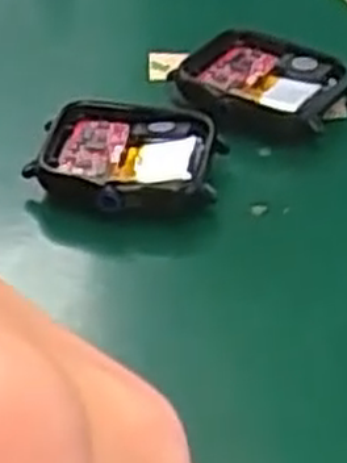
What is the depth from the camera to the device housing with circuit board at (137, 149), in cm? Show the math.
Opposite edges: (21, 173), (216, 194)
True span across the view ≈ 5.1 cm
Apparent span = √((216 - 21)² + (194 - 173)²) = 196 px
Focal length ≈ 1000 px
Depth = focal length · true span / apparent span = 1000 · 5.1 / 196 = 26.0 cm
